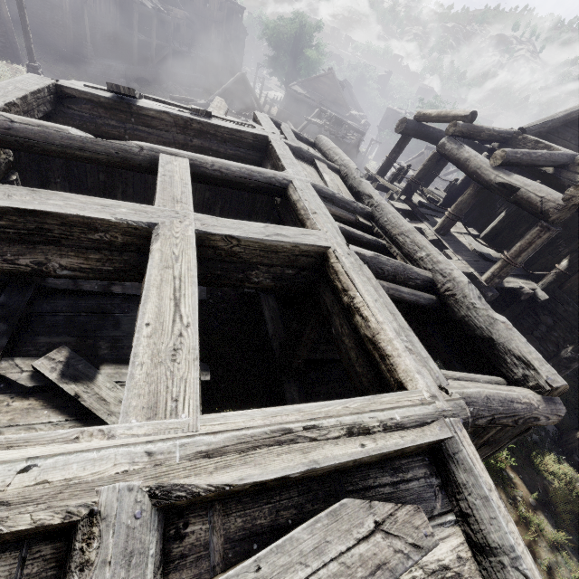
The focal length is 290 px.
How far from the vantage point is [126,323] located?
18.5 feet

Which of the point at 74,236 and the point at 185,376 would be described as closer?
the point at 185,376

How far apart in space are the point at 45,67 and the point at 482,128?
3219 cm

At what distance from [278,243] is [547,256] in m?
8.69

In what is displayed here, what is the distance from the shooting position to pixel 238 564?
1427mm

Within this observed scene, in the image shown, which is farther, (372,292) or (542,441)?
(542,441)

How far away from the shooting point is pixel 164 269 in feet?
8.41

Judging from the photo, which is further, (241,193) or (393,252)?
(241,193)

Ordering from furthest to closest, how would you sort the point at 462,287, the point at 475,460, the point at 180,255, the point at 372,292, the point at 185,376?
the point at 462,287 > the point at 372,292 > the point at 180,255 > the point at 475,460 > the point at 185,376

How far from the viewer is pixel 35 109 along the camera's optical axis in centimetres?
486

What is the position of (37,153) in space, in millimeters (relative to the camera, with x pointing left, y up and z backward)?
(3495, 1889, -4016)

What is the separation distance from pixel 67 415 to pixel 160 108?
604cm

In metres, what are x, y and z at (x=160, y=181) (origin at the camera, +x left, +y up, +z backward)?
(1.67, 1.40, -3.74)

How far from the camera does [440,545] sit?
6.04 feet

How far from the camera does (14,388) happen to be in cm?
427

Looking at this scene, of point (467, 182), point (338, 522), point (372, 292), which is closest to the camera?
point (338, 522)

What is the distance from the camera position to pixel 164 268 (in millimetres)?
2572

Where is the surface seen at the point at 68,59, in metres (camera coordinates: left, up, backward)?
(20.19, 21.01, -26.42)

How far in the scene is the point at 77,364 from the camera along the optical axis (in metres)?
4.58

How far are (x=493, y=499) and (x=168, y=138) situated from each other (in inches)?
302

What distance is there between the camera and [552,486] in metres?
6.30

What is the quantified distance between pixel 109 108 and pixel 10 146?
2.64 m

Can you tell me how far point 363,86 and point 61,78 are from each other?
2949 inches
